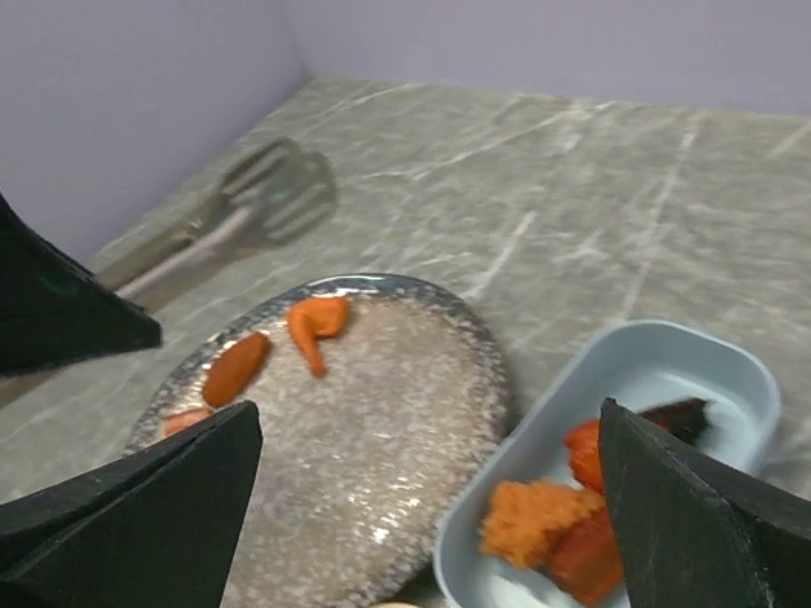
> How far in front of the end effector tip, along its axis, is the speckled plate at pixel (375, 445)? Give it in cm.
about 11 cm
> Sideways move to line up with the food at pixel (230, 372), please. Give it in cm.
left: 16 cm
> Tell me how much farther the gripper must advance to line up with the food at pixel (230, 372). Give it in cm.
about 19 cm
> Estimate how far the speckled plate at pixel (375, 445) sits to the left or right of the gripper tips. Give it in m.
left: 0.04 m
